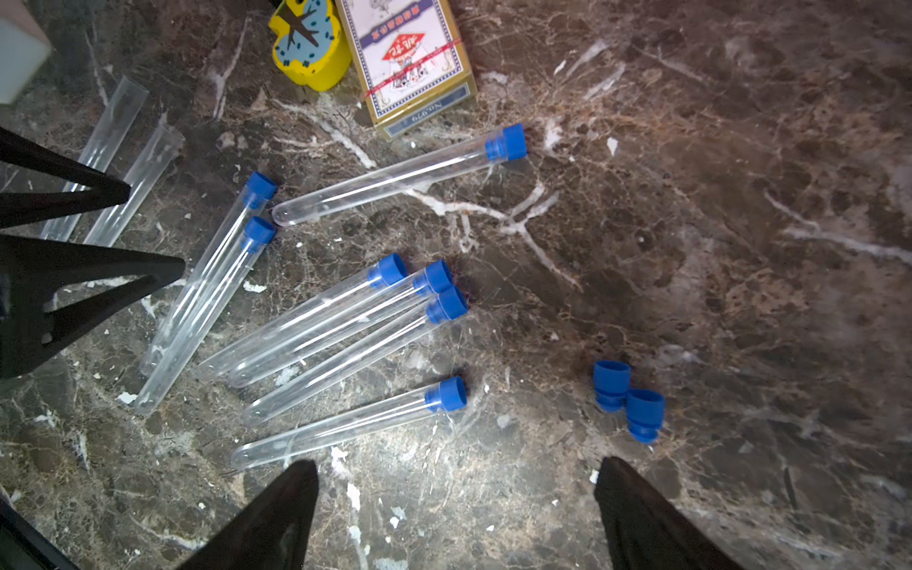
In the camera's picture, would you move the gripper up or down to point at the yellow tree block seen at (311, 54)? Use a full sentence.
To line up on the yellow tree block seen at (311, 54), the camera view shows the gripper should go up.
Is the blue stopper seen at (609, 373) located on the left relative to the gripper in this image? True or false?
False.
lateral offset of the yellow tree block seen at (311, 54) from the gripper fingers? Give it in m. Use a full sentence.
Seen from the wrist camera, the yellow tree block seen at (311, 54) is offset from the fingertips by 0.088 meters left.
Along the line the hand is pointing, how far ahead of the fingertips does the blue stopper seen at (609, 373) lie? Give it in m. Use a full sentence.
For the fingertips to be even with the blue stopper seen at (609, 373), the arm must advance 0.056 meters.
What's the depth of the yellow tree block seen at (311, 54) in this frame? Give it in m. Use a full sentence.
The yellow tree block seen at (311, 54) sits 0.196 meters from the camera.
